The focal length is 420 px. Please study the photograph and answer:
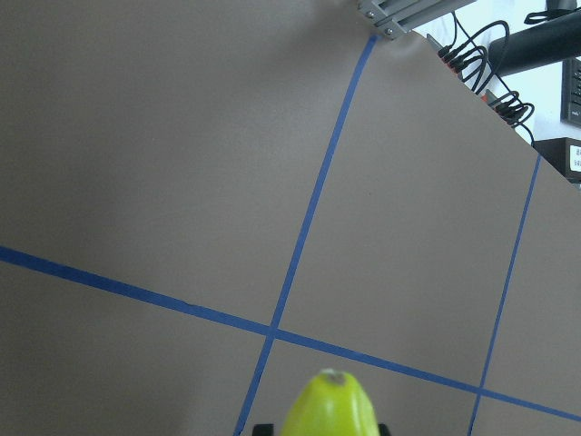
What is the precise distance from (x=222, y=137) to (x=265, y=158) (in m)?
0.049

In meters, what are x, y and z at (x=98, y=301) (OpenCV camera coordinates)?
(-0.158, 0.067, 0.347)

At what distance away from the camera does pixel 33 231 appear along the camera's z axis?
1.052ft

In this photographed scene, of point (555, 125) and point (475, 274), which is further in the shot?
point (555, 125)

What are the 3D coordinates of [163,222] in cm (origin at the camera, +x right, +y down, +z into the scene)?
(-11.2, 0.3, 37.4)

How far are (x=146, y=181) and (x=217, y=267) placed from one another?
103 mm

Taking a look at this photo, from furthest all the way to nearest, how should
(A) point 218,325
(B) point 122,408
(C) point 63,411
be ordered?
(A) point 218,325, (B) point 122,408, (C) point 63,411

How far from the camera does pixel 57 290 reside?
13.02 inches

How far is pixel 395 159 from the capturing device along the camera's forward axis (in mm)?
524

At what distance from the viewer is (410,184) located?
540 millimetres

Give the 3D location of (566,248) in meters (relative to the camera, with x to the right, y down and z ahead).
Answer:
(0.504, 0.052, 0.766)

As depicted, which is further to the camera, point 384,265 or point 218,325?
point 384,265

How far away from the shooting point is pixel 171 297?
37.9 cm

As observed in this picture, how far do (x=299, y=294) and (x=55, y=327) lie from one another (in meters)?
0.230

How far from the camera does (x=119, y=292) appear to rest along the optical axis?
356 mm

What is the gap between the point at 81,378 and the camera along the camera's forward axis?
34.2 centimetres

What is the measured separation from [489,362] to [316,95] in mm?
489

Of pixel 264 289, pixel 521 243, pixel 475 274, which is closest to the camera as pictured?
pixel 264 289

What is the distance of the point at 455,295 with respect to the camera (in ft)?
1.958

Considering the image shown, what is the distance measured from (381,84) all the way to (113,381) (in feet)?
1.389

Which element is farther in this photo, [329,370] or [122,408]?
[329,370]

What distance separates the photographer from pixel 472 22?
0.768 metres

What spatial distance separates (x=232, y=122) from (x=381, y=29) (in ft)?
0.747
